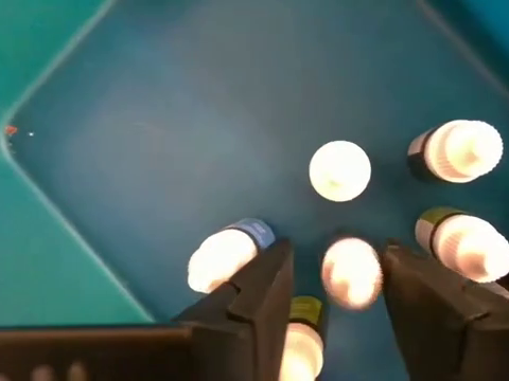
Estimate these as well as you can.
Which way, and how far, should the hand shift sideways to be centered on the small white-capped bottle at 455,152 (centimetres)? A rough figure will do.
right 3 cm

